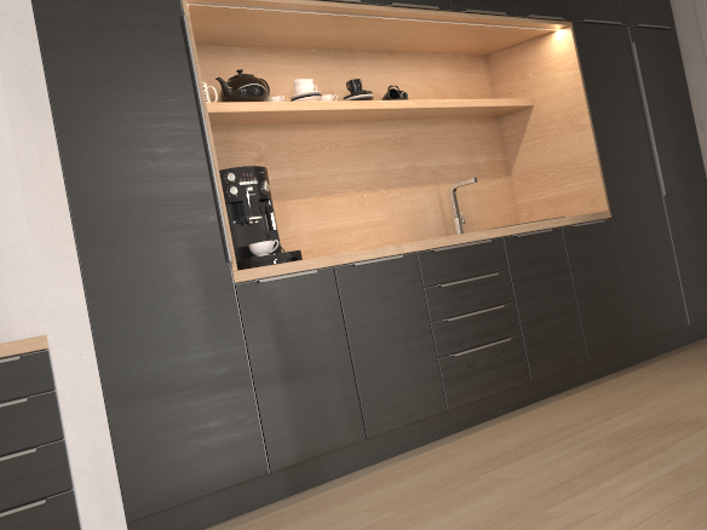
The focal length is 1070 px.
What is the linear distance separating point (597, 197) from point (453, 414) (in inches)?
68.1

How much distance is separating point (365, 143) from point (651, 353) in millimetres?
2027

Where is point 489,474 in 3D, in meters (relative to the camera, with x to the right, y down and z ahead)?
(0.46, 0.71, 3.64)

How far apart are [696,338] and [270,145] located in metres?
2.95

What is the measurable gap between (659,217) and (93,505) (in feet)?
12.7

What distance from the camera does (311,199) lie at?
5.03 meters

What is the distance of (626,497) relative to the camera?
9.67 feet

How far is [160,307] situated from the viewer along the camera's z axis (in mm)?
3655

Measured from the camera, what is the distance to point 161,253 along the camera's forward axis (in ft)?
12.1

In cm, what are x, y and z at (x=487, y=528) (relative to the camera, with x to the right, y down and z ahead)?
(37, 72, 293)

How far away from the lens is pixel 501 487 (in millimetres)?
3412

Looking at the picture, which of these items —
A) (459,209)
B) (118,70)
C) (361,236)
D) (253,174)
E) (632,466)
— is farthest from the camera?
(459,209)

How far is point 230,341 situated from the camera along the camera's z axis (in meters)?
3.84

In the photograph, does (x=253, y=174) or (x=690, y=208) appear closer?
(x=253, y=174)

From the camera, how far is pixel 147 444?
354cm

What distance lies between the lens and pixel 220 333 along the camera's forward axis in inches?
150

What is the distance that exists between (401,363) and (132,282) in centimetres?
130

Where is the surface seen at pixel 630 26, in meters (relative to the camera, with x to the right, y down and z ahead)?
(1.63, -1.41, 6.21)

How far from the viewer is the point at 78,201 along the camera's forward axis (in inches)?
138

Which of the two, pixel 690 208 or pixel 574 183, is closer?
pixel 574 183

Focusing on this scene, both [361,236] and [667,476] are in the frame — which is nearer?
[667,476]

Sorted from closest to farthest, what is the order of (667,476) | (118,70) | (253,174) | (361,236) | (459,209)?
1. (667,476)
2. (118,70)
3. (253,174)
4. (361,236)
5. (459,209)

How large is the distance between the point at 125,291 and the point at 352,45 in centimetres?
219
